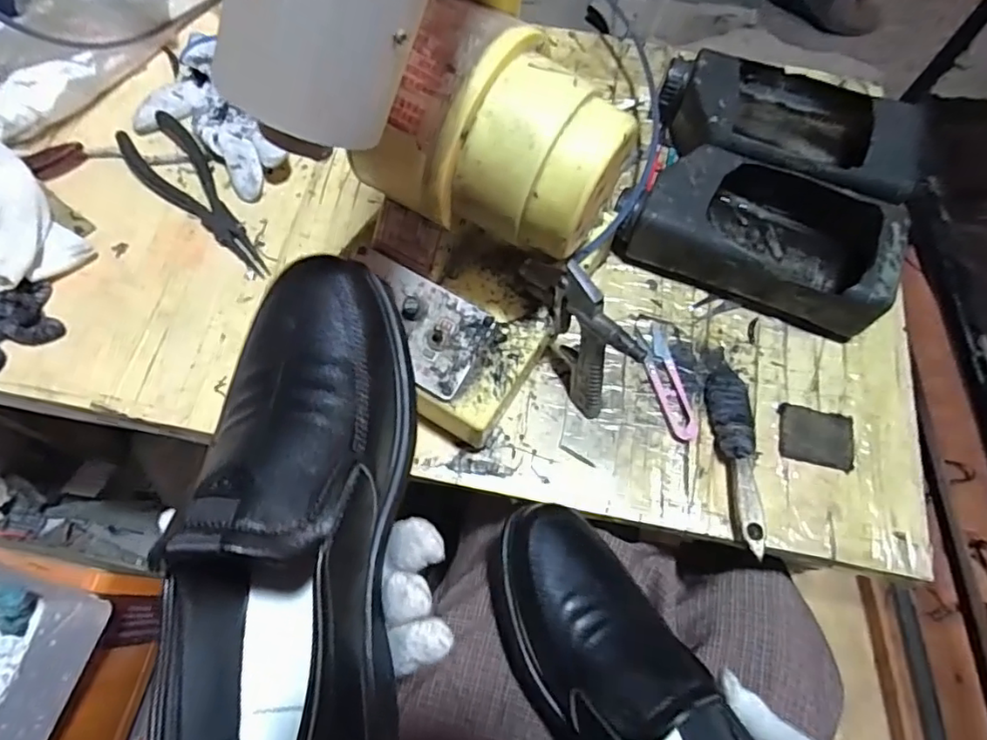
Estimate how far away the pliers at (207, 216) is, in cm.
52.0
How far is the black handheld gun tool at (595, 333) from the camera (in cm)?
43.8
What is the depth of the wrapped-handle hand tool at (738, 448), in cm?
44.9
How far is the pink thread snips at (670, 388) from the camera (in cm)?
48.0
